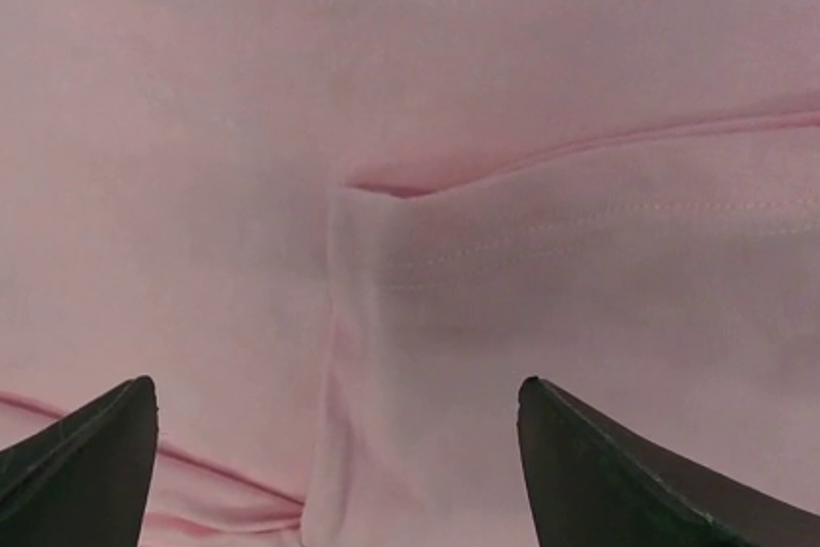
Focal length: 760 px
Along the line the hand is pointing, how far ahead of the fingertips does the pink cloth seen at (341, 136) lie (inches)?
2.9
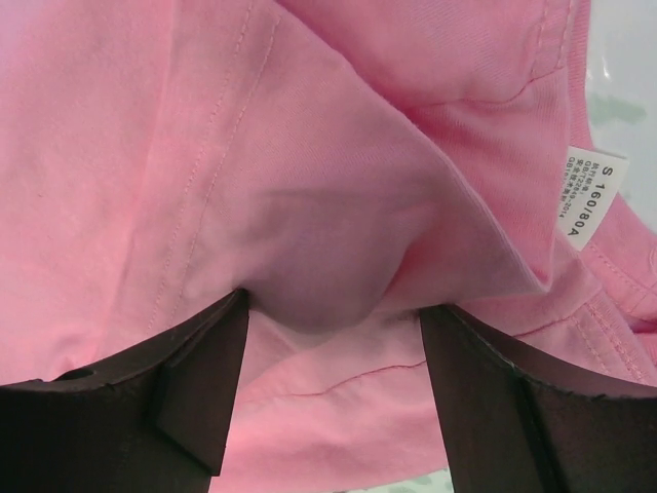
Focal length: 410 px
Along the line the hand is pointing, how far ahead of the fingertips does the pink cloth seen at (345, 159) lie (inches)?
0.5
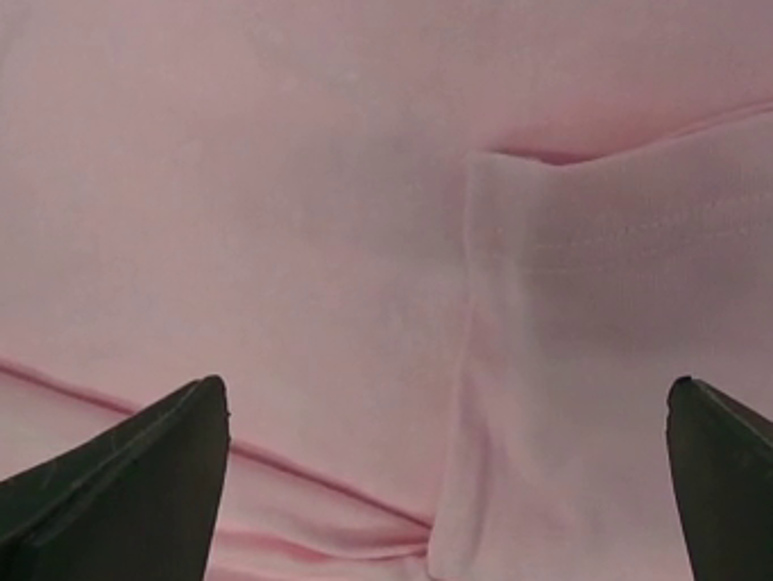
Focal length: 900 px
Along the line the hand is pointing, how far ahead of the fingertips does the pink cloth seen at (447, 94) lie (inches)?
2.9
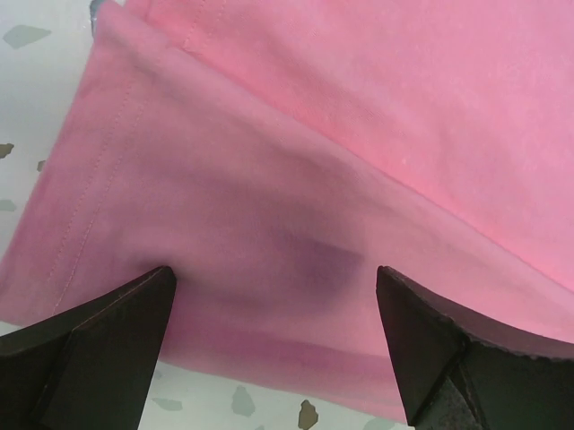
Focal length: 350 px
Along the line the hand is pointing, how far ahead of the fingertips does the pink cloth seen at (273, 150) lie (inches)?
1.5
